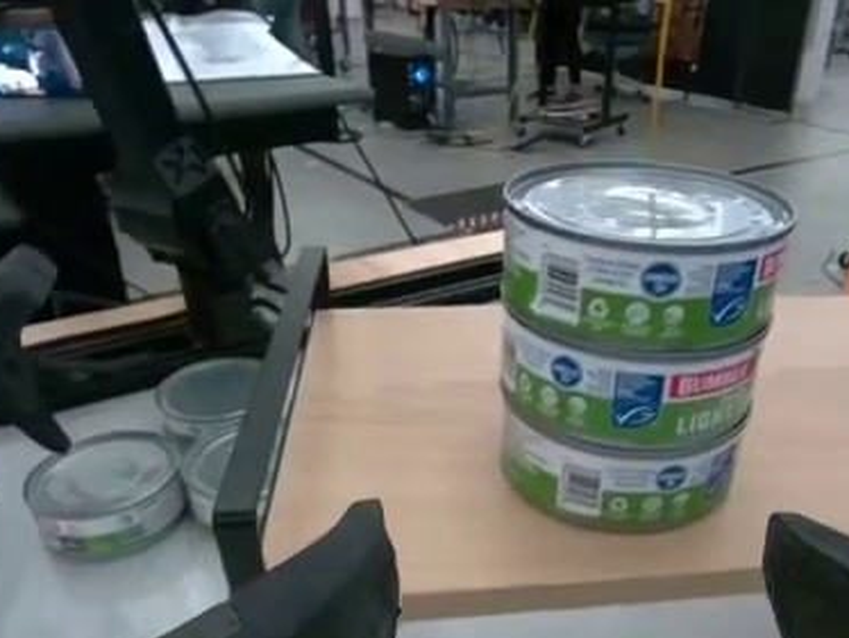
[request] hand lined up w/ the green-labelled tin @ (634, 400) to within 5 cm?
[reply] Yep
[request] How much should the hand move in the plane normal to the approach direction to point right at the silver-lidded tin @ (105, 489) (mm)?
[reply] 257 mm left, 139 mm down
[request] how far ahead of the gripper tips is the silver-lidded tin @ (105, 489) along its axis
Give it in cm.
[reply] Roughly 29.2 cm
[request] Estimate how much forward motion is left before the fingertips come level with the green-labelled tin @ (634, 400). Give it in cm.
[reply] Roughly 10.2 cm
